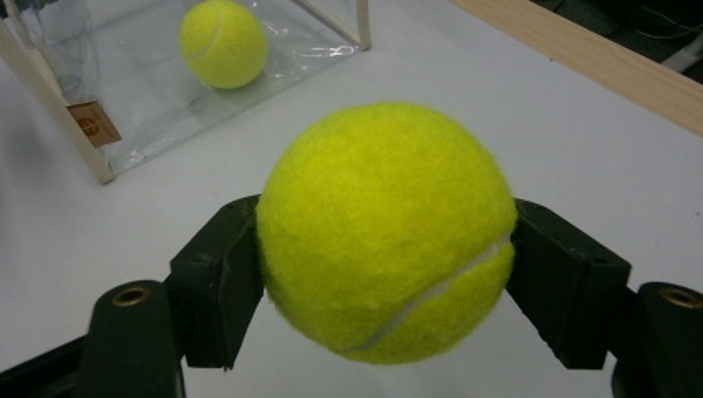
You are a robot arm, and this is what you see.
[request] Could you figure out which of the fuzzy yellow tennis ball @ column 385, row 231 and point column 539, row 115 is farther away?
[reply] Point column 539, row 115.
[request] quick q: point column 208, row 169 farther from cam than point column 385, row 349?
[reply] Yes.
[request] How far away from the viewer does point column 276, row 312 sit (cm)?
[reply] 20.9cm.
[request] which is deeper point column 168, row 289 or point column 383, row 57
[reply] Point column 383, row 57.
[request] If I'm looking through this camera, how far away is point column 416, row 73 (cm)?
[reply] 31.4cm.
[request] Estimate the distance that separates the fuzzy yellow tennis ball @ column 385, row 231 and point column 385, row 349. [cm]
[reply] 2.7cm.
